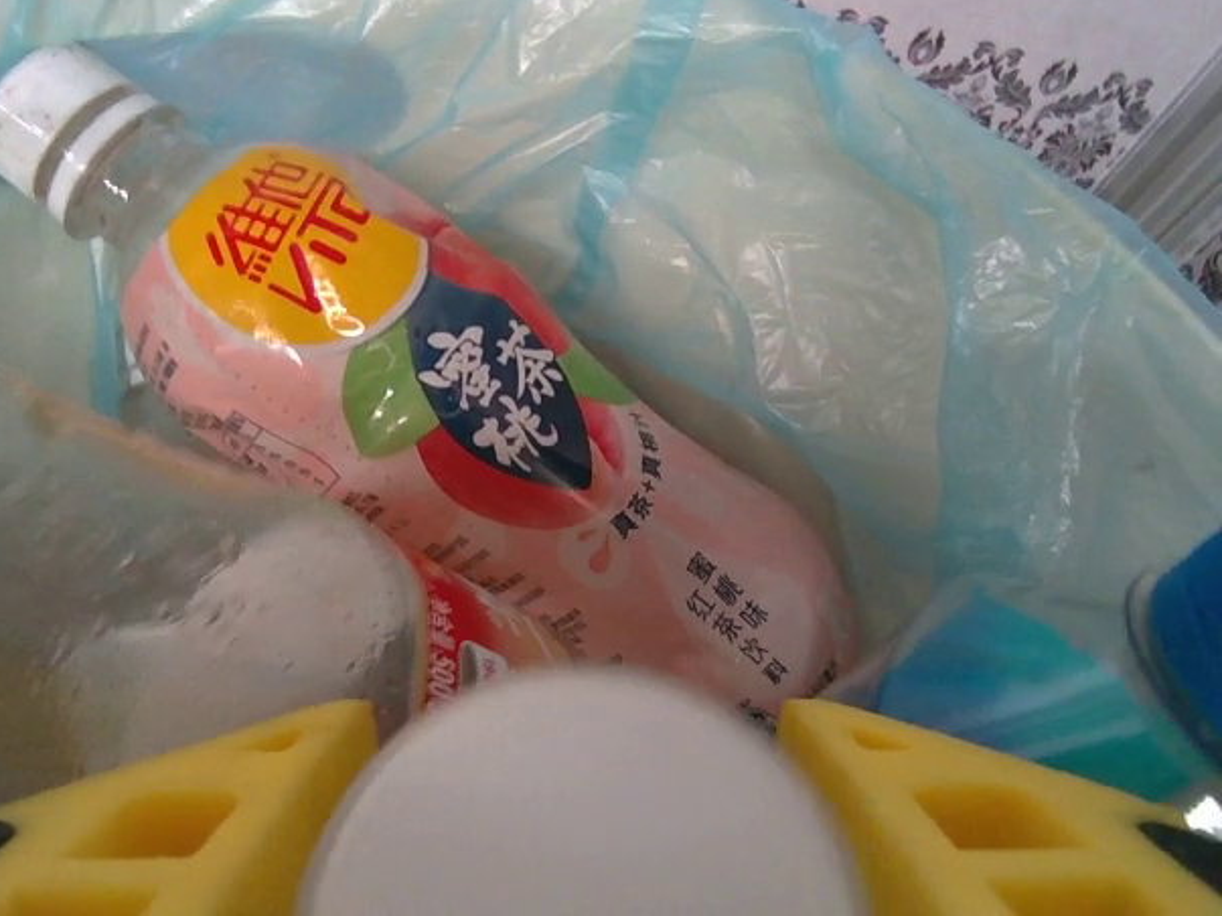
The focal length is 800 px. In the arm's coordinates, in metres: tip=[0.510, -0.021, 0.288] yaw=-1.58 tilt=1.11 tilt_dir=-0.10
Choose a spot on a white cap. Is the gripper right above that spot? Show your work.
White cap: pixel (584, 825)
Spot straight below the gripper: (579, 739)
Error right in the picture ≈ -0.004 m
Error up in the picture ≈ -0.014 m
Picture right, in the arm's axes = (cos(yaw), sin(yaw)) = (cos(-1.58), sin(-1.58)) = (-0.009, -1.000)
Picture up, in the arm's axes = (-sin(yaw), cos(yaw)) = (1.000, -0.009)
Move = error right × picture right + error up × picture up = -0.004 × (-0.009, -1.000) + (-0.014) × (1.000, -0.009) = (-0.014, 0.004) m
Target = tip + move = (0.510, -0.021) + (-0.014, 0.004) = (0.496, -0.017) m
Length of the move = √((-0.014)² + 0.004²) = 0.015 m
Lined up (within 0.02 m)? 0.015 < 0.02, so yes
